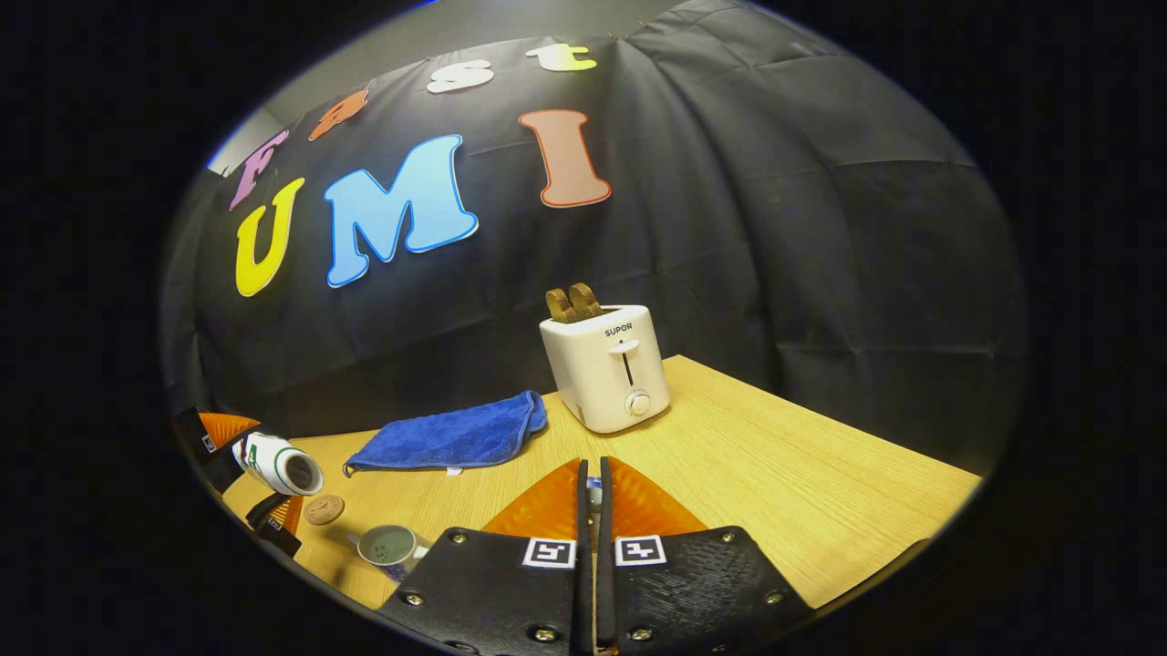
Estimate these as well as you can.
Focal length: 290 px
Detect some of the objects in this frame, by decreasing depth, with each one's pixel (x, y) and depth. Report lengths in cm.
blue letter: [425, 185]; 47.1 cm
blue cloth: [492, 434]; 37.4 cm
white toaster: [607, 368]; 33.9 cm

